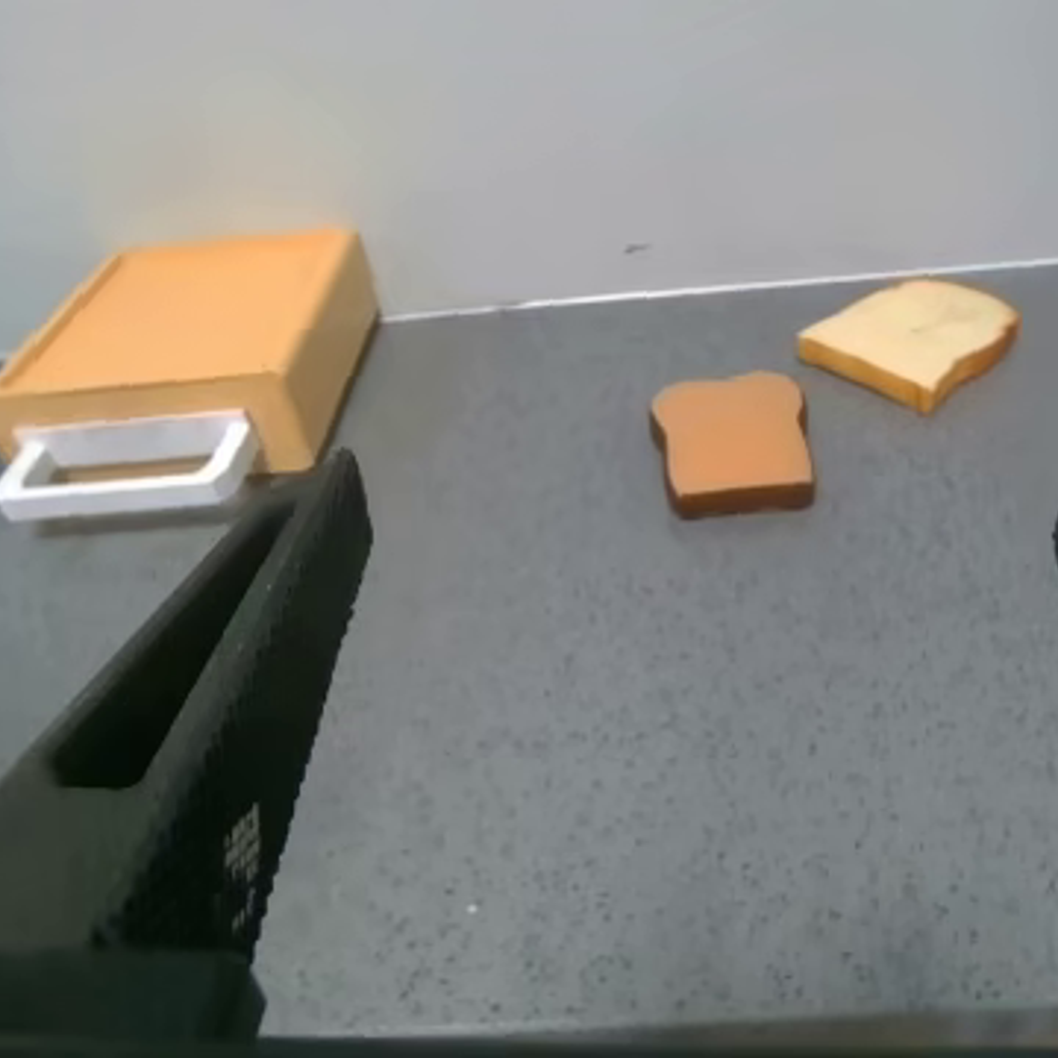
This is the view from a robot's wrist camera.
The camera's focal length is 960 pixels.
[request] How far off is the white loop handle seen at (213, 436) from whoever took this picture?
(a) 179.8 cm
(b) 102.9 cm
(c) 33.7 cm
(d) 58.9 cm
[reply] (d) 58.9 cm
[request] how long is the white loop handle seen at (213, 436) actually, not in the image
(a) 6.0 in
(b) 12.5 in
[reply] (a) 6.0 in
